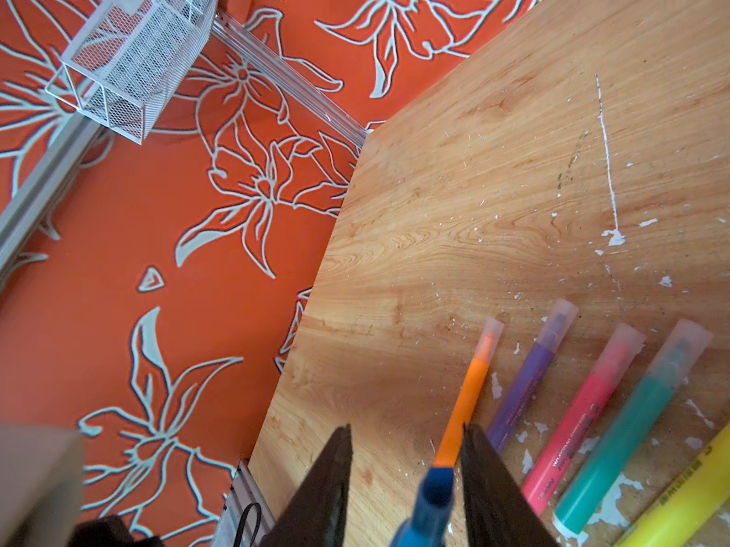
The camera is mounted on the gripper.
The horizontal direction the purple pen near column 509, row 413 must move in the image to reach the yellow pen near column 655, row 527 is right.
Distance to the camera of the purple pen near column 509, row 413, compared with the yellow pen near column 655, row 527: farther.
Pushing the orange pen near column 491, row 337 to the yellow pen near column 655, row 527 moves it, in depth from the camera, closer
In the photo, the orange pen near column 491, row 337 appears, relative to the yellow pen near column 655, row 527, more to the left.
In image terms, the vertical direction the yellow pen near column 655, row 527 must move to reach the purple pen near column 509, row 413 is up.
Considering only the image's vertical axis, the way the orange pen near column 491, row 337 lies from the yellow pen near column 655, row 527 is up.
